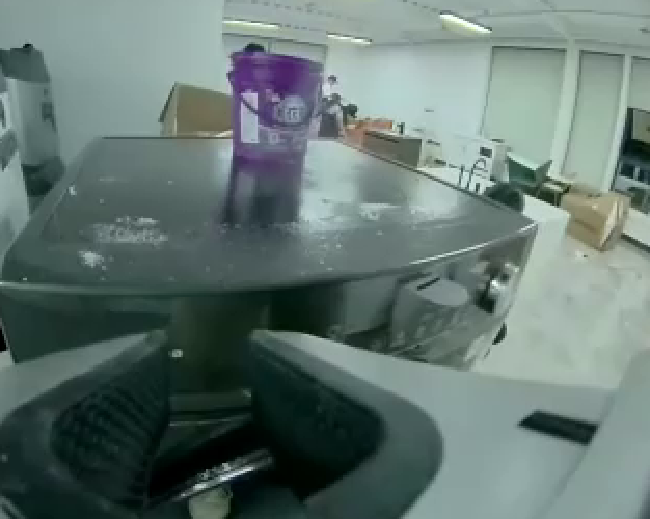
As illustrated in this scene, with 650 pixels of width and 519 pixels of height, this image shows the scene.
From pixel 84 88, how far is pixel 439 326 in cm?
153.0

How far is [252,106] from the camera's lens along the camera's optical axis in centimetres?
45.9

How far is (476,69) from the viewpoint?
5.148 meters

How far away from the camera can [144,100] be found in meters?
1.144

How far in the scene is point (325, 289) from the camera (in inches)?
9.47

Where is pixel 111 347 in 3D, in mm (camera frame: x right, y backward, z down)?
(-67, -90, 34)

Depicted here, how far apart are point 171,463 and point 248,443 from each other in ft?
0.250

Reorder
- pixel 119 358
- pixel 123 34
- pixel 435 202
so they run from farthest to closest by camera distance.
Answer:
pixel 123 34
pixel 435 202
pixel 119 358

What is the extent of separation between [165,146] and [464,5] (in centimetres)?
534.6

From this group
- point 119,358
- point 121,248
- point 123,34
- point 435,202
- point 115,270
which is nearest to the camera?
point 119,358

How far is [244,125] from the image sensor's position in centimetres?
48.6

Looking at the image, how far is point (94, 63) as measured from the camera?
92.2 centimetres

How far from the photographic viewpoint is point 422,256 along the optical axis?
0.297 meters

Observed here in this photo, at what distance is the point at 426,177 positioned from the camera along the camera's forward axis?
0.575 m

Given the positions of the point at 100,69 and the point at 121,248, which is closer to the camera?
the point at 121,248

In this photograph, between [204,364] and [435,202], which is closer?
[204,364]

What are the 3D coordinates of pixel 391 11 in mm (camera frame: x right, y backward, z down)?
(1409, -4327, -3883)

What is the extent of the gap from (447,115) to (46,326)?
6.571 meters

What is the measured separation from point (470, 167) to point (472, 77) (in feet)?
5.382

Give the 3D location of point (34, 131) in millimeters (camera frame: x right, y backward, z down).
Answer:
(-969, -687, -398)

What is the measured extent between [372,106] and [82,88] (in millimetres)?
6000

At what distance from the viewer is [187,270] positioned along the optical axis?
0.206 metres

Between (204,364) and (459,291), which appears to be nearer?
(204,364)
